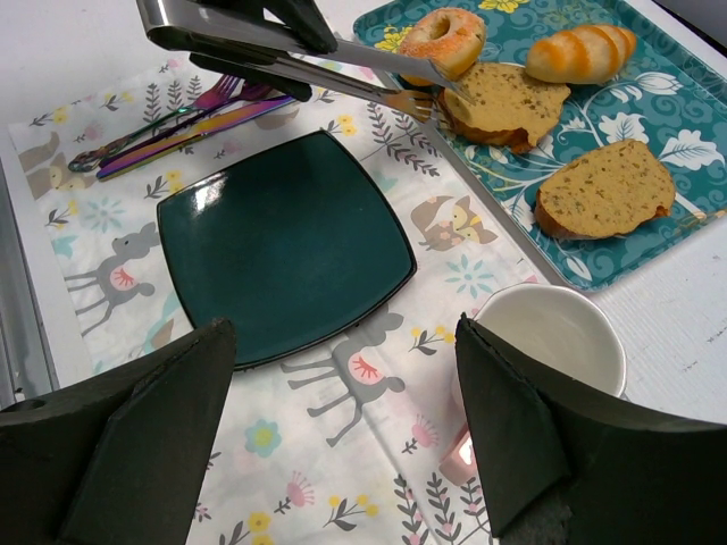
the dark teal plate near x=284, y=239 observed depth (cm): 37.4
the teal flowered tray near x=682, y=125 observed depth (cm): 41.8
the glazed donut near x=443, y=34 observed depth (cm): 43.8
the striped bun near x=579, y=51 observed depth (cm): 39.2
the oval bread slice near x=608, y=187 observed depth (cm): 36.6
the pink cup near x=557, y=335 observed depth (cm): 24.8
